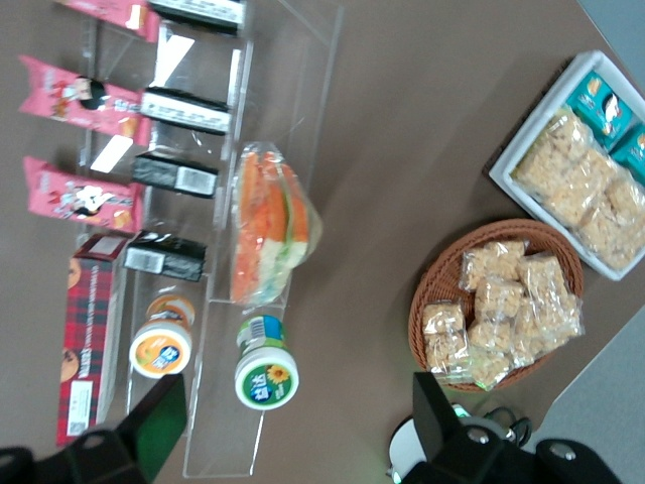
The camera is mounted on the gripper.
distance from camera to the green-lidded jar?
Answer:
Approx. 33.3 cm.
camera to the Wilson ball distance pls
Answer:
Not visible.
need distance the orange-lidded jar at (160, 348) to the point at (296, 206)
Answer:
Approx. 20.1 cm.
